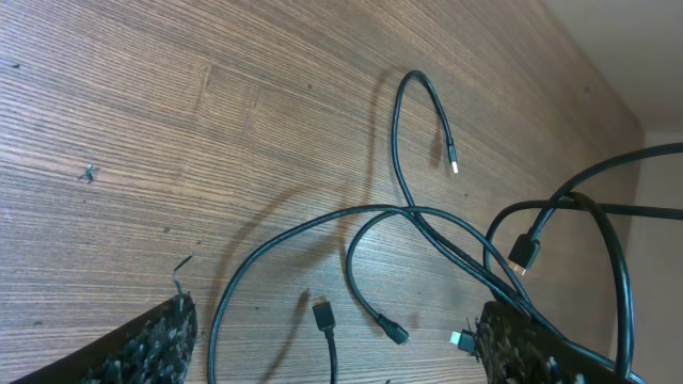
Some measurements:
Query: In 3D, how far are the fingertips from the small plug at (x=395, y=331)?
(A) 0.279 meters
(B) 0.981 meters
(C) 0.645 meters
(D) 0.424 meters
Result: (A)
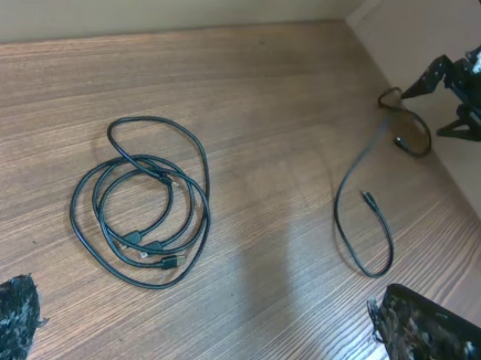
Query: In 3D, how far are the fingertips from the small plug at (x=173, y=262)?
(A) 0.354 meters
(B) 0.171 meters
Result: (A)
